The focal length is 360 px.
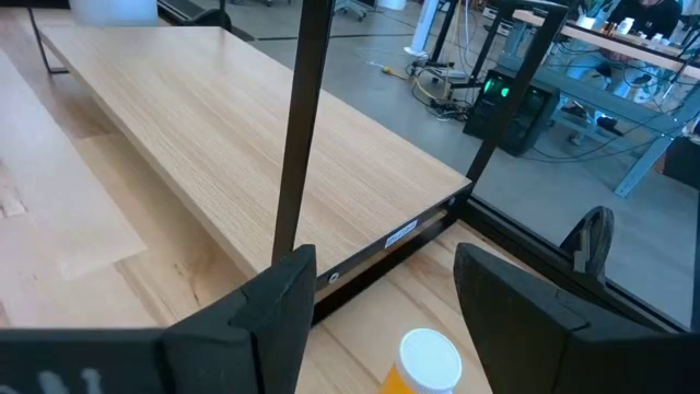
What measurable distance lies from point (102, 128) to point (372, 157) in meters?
0.25

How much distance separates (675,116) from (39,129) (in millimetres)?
3102

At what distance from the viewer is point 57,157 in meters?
0.28

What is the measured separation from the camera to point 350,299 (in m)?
0.23

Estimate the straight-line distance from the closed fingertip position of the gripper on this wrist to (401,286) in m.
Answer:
0.15

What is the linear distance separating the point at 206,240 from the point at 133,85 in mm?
168

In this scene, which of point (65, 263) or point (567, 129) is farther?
point (567, 129)

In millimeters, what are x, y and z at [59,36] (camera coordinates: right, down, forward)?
(-297, -163, 350)

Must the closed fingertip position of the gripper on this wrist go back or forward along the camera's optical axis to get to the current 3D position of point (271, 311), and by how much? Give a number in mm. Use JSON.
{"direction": "back", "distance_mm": 42}

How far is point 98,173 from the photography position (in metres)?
0.28

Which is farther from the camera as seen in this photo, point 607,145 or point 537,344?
point 607,145

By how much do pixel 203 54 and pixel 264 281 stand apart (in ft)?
1.32

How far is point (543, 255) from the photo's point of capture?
27.9cm

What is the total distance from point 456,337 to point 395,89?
3187 millimetres

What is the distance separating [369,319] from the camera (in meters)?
0.22

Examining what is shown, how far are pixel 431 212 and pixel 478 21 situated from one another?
3.81 meters

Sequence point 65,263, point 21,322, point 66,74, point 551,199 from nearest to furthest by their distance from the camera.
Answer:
1. point 21,322
2. point 65,263
3. point 66,74
4. point 551,199

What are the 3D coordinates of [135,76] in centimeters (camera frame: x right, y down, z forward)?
(-20.3, -11.3, 32.1)

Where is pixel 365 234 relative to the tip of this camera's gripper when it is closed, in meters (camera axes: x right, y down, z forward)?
(-0.003, 0.004, 0.113)

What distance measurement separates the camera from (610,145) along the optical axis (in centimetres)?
300.6

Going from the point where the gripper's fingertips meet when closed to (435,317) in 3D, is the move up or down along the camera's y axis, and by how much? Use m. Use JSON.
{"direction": "down", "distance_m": 0.060}

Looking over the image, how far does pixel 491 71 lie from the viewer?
101.02 inches

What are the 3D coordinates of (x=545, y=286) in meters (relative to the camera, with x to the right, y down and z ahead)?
(0.040, 0.018, 0.073)

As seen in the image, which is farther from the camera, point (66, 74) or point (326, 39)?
point (66, 74)

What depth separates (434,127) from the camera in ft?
8.91

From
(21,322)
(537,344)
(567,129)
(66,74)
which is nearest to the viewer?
(537,344)

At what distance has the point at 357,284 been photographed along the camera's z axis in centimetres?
23.8
